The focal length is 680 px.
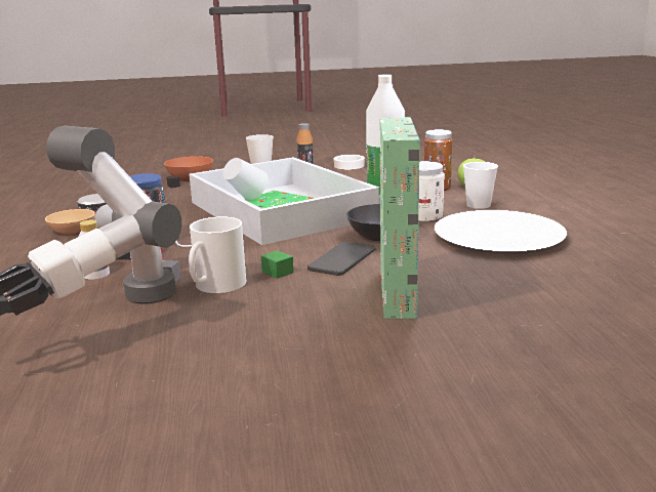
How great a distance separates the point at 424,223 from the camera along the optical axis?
1.531m

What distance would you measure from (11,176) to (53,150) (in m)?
1.218

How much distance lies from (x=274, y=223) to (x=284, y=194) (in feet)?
1.075

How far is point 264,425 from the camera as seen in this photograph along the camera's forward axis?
82.3 centimetres

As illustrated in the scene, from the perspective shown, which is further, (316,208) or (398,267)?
(316,208)

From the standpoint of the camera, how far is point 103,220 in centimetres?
149.4

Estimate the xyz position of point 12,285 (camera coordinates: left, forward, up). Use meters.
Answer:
(0.438, 0.951, -0.055)

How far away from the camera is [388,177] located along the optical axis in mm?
1008

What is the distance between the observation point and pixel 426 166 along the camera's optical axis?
1.523m

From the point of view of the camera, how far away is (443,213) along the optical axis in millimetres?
1599

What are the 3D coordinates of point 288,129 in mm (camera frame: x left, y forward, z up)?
(156, 2699, 459)

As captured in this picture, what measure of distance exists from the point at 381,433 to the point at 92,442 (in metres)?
0.339

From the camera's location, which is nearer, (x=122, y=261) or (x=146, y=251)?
(x=146, y=251)

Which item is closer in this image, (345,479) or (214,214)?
(345,479)

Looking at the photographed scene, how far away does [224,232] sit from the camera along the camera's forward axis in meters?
1.170

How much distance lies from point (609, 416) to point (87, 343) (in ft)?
2.415

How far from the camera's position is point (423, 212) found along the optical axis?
5.009ft
